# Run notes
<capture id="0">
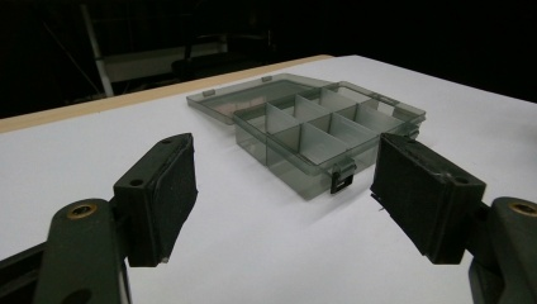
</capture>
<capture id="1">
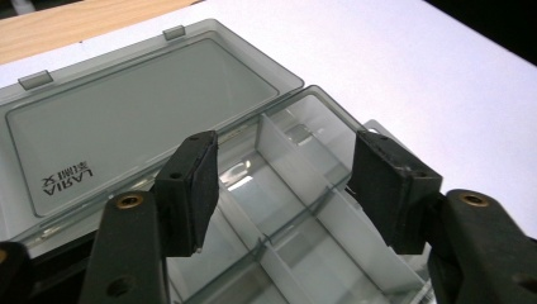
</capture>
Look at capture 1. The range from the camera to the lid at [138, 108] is 8.2 in.
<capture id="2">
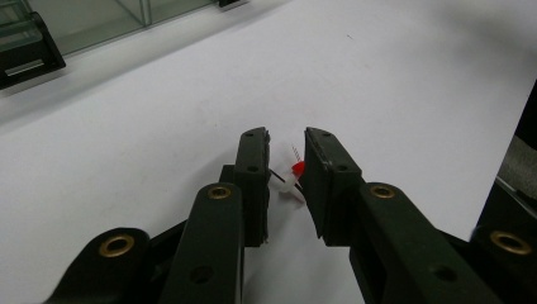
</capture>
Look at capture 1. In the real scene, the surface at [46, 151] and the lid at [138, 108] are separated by 2.5 in, point to point.
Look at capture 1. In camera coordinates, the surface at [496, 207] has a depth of 2.7 in.
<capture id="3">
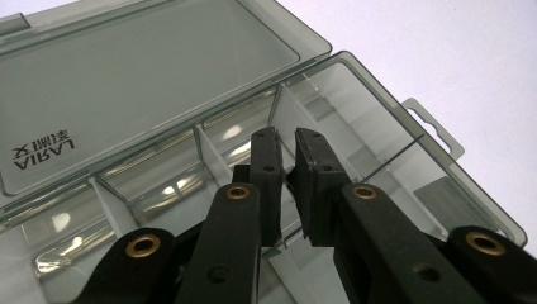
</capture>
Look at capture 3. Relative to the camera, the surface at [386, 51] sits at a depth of 8.8 in.
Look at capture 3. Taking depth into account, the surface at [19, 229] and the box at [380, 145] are 7.8 in apart.
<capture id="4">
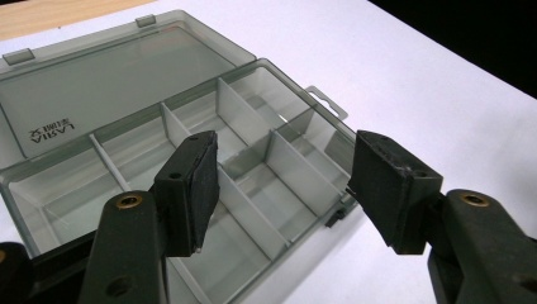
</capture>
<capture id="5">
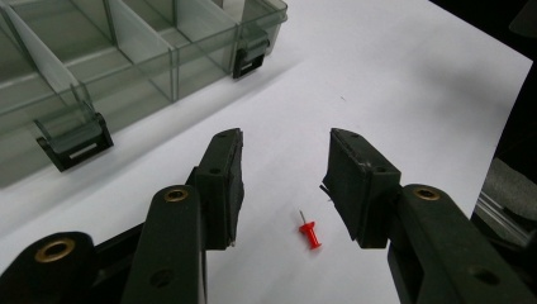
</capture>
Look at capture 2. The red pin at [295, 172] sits 4.7 in from the camera.
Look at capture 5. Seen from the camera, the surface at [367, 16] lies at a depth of 12.1 in.
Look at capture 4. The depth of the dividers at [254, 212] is 6.3 in.
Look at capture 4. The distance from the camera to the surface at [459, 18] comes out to 19.5 in.
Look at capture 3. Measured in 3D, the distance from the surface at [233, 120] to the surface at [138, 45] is 3.4 in.
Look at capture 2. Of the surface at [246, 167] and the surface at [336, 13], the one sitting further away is the surface at [336, 13].
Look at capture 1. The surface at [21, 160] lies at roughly 6.7 in from the camera.
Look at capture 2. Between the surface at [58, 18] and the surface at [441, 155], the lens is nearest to the surface at [58, 18].
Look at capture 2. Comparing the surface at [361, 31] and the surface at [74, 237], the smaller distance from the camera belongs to the surface at [74, 237].
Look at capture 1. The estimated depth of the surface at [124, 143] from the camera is 7.5 in.
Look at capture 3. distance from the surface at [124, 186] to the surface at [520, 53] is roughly 13.3 in
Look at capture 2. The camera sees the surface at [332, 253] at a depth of 4.3 in.
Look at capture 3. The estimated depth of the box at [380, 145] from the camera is 6.7 in.
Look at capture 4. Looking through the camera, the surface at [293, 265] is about 7.2 in away.
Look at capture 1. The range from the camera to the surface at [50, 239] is 5.2 in.
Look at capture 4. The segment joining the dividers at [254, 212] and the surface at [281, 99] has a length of 4.6 in.
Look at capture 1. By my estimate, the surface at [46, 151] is 7.0 in from the camera.
